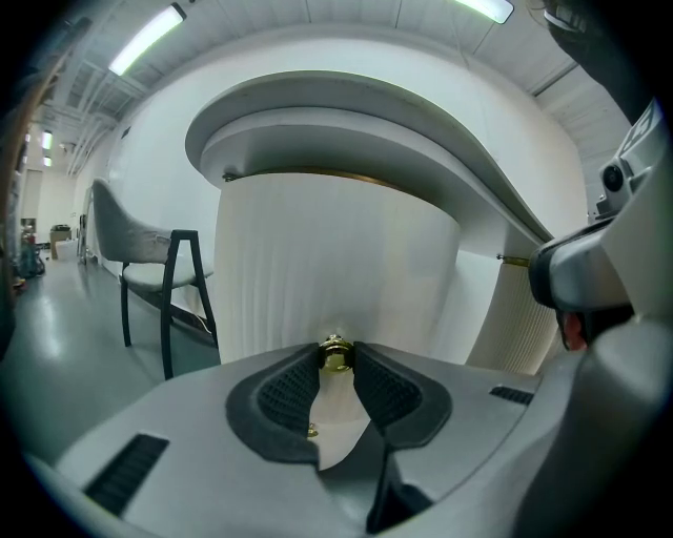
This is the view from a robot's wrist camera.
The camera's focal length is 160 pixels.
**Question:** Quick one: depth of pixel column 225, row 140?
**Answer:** 10.1 centimeters, roughly.

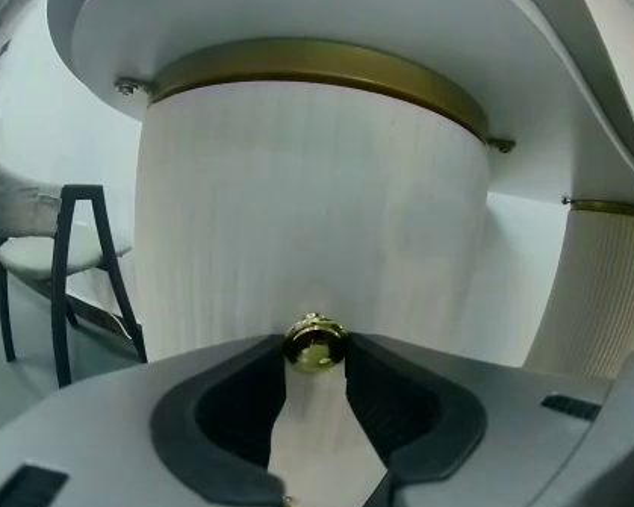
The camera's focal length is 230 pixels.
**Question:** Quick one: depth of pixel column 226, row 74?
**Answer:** 9.1 centimeters, roughly.

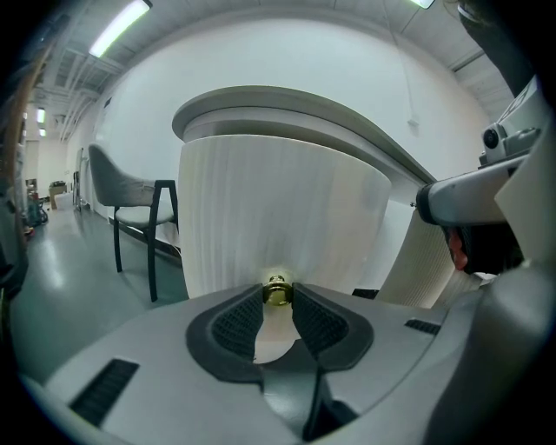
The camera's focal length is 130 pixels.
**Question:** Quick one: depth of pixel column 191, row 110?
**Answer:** 12.3 centimeters, roughly.

